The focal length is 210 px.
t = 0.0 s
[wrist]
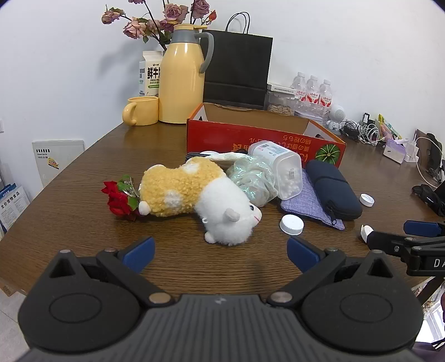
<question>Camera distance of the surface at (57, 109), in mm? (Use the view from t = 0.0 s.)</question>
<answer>around 757 millimeters</answer>
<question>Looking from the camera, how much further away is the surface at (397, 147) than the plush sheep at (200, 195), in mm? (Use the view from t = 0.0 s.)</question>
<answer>around 388 millimeters</answer>
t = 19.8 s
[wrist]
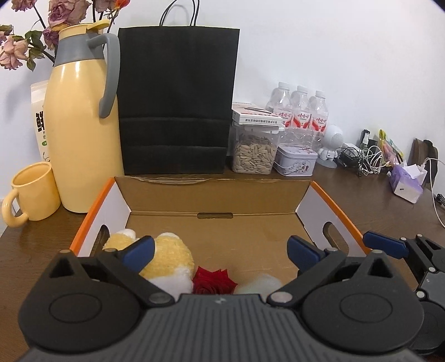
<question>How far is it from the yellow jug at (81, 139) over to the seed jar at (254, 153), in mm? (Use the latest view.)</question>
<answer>around 357 millimeters</answer>
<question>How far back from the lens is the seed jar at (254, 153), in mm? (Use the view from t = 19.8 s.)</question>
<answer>around 466 millimeters</answer>
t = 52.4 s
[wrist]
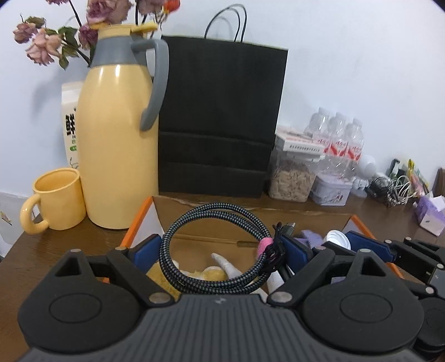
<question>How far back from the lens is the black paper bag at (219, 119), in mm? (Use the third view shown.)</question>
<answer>around 396 millimeters</answer>
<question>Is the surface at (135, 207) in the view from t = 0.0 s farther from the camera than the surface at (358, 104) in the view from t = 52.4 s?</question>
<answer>no</answer>
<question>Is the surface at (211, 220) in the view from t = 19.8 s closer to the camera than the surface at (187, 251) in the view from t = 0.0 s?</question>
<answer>no</answer>
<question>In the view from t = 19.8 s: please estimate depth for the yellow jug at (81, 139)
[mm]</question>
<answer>around 252 millimeters</answer>
